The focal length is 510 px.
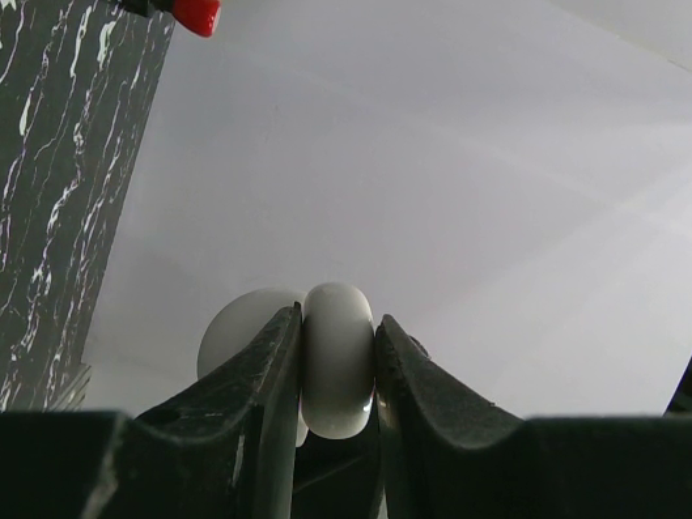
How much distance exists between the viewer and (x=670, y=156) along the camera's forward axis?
2.681 feet

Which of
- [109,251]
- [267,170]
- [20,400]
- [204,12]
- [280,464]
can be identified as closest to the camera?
[280,464]

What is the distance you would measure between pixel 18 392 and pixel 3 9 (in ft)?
1.173

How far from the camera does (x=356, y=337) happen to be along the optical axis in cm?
13.6

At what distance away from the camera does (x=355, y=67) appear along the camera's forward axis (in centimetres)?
71.7

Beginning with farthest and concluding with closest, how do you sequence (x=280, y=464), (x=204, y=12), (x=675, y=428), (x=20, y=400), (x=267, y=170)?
(x=267, y=170), (x=20, y=400), (x=204, y=12), (x=280, y=464), (x=675, y=428)

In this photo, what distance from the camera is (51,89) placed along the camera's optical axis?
0.346 m

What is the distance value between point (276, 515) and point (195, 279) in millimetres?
669

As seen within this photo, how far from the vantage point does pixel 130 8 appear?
1.421 ft

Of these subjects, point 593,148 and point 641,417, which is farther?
point 593,148

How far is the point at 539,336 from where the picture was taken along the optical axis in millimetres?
827

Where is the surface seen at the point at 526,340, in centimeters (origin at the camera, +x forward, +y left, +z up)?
(82.4, -29.0, -13.0)

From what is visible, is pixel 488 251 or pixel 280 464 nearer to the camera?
pixel 280 464

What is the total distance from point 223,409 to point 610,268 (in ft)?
2.864

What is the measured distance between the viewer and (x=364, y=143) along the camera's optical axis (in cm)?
73.5

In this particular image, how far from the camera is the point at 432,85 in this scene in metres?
0.738

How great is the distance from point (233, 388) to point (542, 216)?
0.782 metres

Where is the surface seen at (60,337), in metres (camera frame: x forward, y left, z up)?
(0.563, 0.315, -0.087)

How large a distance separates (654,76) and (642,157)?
0.126 metres

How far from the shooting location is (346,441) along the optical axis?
0.636 ft

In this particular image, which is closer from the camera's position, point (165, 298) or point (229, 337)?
point (229, 337)

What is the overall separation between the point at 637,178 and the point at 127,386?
2.794 feet

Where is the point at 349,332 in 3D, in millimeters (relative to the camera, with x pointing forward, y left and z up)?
(135, -1, -19)
